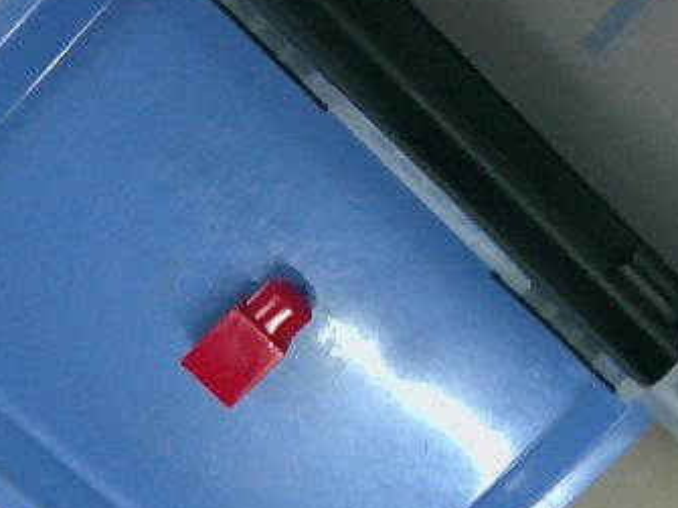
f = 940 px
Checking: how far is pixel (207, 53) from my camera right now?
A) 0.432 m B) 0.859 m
A
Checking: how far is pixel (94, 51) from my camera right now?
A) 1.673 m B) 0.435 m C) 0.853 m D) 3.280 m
B
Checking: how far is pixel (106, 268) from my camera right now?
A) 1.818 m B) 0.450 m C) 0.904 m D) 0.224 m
B
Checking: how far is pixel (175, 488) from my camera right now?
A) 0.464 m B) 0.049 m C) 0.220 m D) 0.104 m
A
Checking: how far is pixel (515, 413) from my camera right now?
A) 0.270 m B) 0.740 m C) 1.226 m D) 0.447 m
D
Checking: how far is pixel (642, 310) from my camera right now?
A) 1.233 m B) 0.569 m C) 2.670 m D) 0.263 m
D
